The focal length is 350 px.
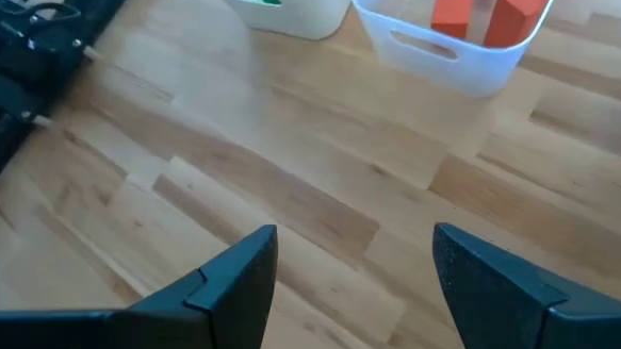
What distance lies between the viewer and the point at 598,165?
255 millimetres

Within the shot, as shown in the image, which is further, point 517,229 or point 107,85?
point 107,85

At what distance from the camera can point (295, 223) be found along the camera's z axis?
31.6 centimetres

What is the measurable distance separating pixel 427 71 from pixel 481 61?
0.068 m

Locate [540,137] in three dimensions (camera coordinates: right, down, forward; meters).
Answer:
(0.189, -0.030, 0.273)

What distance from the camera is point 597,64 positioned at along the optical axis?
0.904ft

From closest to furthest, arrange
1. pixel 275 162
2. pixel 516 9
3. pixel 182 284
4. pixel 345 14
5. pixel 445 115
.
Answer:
1. pixel 182 284
2. pixel 516 9
3. pixel 445 115
4. pixel 275 162
5. pixel 345 14

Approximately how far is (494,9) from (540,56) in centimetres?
6.5

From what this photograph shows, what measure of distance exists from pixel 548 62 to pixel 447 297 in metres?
0.289

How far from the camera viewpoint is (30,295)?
386mm

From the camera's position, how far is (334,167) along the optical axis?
0.321 meters

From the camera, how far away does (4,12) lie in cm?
43.4

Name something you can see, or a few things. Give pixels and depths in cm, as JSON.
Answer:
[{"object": "bins", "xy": [440, 63], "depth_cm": 27.5}]

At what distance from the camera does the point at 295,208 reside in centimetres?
32.0

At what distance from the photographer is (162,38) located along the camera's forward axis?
44.4 cm

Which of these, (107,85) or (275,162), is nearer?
(275,162)

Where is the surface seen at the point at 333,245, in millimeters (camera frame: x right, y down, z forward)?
(21, 62, 299)

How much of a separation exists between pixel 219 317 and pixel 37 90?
1.716 ft
